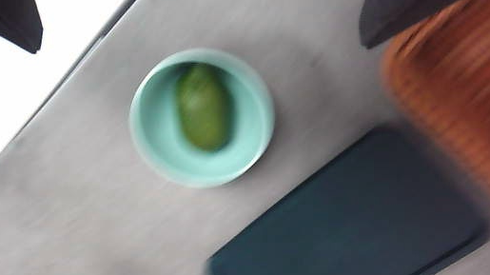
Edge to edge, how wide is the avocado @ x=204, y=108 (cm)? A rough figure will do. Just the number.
5
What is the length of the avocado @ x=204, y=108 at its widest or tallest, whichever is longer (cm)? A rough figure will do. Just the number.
8
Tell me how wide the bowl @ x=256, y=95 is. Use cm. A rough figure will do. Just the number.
12
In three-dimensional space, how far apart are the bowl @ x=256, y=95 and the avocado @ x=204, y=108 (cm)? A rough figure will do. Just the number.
5
